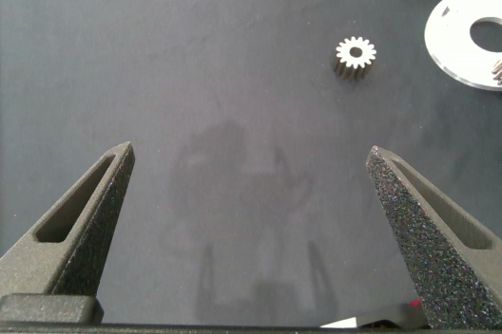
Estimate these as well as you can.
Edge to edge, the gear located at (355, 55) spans 3.9 cm.
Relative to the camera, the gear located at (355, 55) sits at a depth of 35.0 cm.
